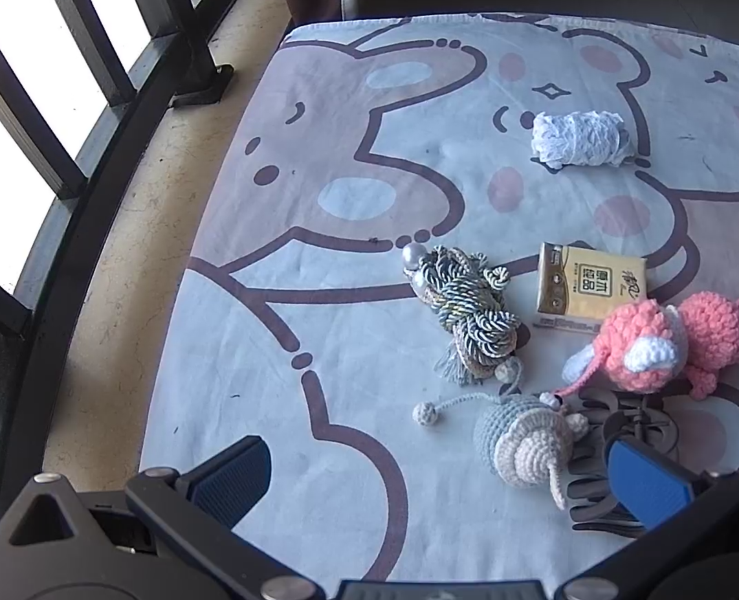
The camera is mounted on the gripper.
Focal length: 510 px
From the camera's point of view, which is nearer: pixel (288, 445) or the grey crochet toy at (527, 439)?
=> the grey crochet toy at (527, 439)
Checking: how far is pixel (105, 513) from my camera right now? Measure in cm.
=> 8.4 cm
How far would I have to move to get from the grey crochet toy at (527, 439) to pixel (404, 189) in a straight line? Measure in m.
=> 0.235 m
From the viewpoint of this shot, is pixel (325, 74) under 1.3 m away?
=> yes
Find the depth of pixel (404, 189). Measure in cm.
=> 40.8 cm
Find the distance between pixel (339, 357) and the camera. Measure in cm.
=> 34.5 cm
